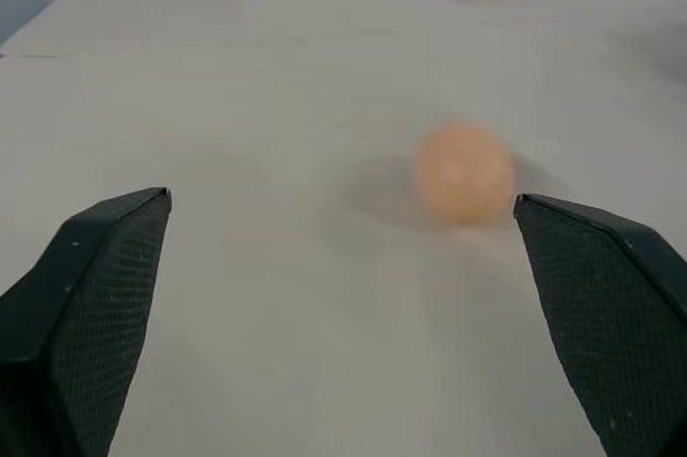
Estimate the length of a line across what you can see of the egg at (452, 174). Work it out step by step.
Actual span ≈ 4.0 cm
Endpoints: (416, 174), (514, 174)
Span in the image = 514 - 416 = 98 px
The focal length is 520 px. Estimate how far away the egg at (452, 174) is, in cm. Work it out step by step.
Depth = focal length * actual span / span in the image = 520 * 4.0 / 98 = 21.2 cm
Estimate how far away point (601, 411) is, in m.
0.073
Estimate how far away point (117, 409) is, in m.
0.075
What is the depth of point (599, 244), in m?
0.075
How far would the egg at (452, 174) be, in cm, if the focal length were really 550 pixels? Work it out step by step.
Depth = focal length * actual span / span in the image = 550 * 4.0 / 98 = 22.4 cm
